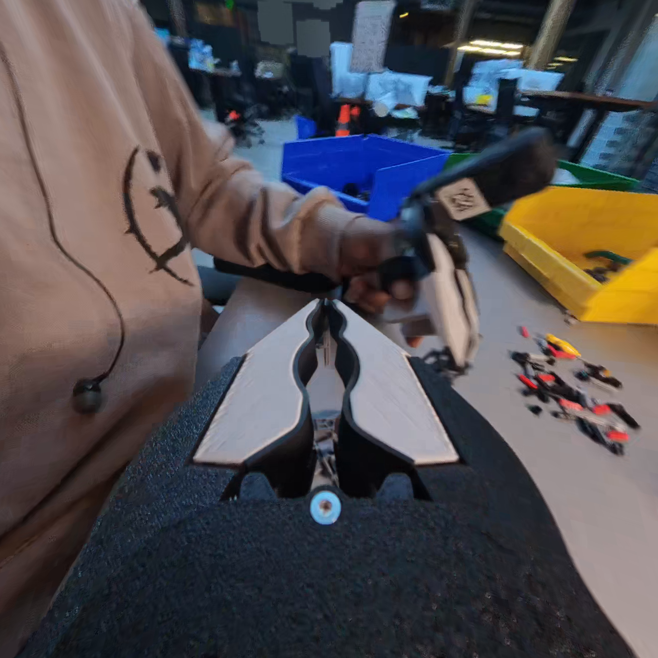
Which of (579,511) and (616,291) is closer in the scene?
(579,511)

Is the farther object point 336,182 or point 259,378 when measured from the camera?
point 336,182

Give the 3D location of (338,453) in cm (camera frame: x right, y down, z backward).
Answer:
(0.7, 8.7, -19.2)

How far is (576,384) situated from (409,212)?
0.763 ft

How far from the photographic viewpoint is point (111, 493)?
17.0 cm

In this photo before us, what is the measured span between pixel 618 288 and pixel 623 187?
1.258 ft

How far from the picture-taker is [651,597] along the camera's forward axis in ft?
0.507

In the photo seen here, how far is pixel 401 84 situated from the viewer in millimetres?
2313

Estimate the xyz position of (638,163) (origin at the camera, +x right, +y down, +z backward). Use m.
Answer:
(4.287, -2.282, -3.818)

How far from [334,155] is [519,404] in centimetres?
59.6

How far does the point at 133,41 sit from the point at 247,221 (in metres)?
0.161

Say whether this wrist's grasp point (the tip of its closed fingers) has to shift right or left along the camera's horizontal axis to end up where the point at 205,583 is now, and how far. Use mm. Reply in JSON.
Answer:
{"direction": "left", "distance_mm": 19}

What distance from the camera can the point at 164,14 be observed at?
4558 mm

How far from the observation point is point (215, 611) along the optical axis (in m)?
0.040

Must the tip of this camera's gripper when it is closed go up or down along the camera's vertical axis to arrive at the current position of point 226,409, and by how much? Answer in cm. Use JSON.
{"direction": "down", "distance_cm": 3.6}

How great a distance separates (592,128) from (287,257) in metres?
3.721

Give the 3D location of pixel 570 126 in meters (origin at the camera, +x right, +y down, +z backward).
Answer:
(3.152, -2.642, -3.604)

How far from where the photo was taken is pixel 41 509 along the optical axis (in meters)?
0.147

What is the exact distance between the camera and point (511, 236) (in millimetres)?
431

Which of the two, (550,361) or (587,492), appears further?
(550,361)

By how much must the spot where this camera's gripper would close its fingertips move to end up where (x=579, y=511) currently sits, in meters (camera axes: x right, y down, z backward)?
(0.166, 0.136, -0.031)

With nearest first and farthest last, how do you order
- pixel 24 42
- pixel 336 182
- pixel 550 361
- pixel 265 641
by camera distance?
pixel 265 641 → pixel 24 42 → pixel 550 361 → pixel 336 182

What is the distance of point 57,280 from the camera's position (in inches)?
5.71

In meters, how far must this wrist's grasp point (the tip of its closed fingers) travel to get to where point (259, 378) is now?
0.076

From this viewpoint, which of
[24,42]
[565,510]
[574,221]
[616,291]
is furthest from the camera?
[574,221]

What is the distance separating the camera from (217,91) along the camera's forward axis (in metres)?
3.839

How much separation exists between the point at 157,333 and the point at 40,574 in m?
0.137
